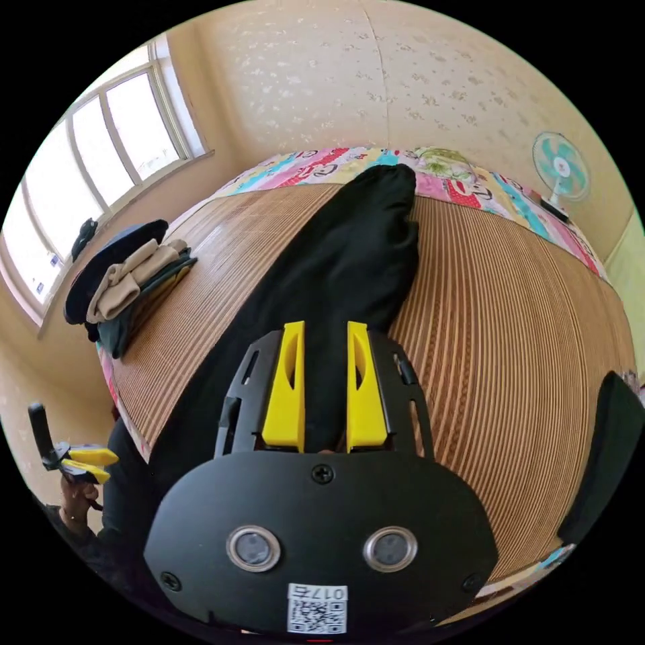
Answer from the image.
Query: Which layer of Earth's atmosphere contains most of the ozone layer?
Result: The stratosphere
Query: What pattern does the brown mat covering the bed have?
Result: The mat has narrow stripes in lighter and darker brown.
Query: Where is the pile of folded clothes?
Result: The pile is on the edge of the bed, on the side near the window.
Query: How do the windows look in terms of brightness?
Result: The windows are very bright and look washed out to white.
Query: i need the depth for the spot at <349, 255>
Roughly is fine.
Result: 28 cm
